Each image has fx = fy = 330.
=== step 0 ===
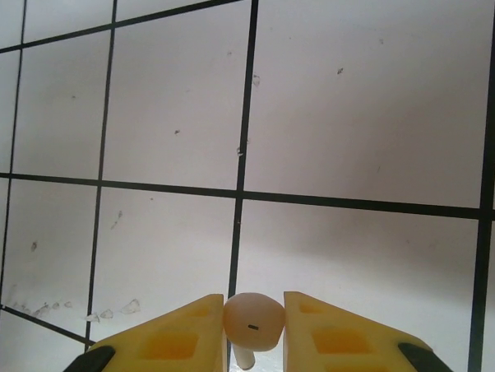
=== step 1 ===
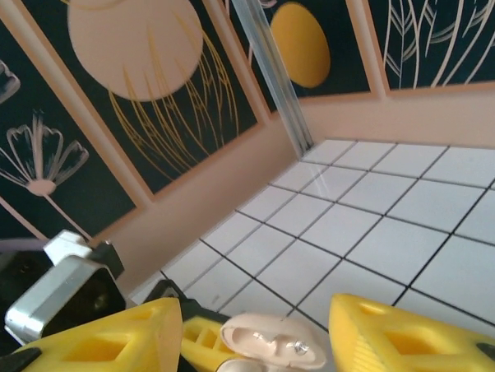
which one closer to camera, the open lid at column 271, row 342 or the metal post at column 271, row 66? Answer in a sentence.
The open lid is the nearer one.
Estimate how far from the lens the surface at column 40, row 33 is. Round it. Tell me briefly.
About 22 inches.
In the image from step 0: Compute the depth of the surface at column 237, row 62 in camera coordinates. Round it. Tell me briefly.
6 inches from the camera.
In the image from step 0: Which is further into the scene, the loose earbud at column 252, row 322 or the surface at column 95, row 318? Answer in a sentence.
The surface at column 95, row 318 is the farther one.
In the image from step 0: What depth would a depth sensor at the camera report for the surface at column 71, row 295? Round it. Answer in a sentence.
The camera is 8 inches from the surface at column 71, row 295.
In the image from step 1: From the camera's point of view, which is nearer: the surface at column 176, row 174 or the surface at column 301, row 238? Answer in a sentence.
The surface at column 301, row 238 is nearer.
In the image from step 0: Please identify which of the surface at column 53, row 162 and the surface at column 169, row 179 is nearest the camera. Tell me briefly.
The surface at column 169, row 179, I think.
